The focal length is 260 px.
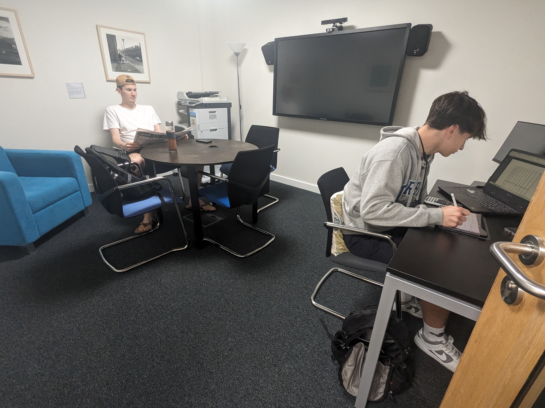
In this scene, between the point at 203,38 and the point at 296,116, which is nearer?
the point at 296,116

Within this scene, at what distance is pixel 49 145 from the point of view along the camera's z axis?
2851 millimetres

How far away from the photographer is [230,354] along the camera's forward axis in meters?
1.38

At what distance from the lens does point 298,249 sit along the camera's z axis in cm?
227

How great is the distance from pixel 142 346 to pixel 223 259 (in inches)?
33.4

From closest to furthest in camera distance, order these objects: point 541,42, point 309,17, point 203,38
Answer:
point 541,42
point 309,17
point 203,38

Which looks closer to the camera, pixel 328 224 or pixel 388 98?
pixel 328 224

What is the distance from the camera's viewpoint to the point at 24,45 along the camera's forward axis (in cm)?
249

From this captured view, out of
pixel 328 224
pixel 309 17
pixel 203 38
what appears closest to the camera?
pixel 328 224

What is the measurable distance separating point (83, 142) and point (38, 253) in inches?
60.6

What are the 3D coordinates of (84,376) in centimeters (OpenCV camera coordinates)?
(-90, 83, 125)

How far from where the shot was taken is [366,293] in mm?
1803

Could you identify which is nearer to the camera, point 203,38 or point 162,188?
point 162,188

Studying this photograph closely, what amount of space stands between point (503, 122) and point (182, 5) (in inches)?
159

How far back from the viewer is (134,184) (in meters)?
1.73

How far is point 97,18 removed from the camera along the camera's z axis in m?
2.88

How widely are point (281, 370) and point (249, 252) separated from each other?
101cm

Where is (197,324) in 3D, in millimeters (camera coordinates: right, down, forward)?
(-445, 713, 1548)

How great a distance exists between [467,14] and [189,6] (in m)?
3.39

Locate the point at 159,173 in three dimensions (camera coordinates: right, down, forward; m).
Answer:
(-1.51, -0.42, 3.51)

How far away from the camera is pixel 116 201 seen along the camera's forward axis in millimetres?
1750

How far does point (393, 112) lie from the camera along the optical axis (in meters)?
2.61

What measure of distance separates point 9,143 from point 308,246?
312 cm
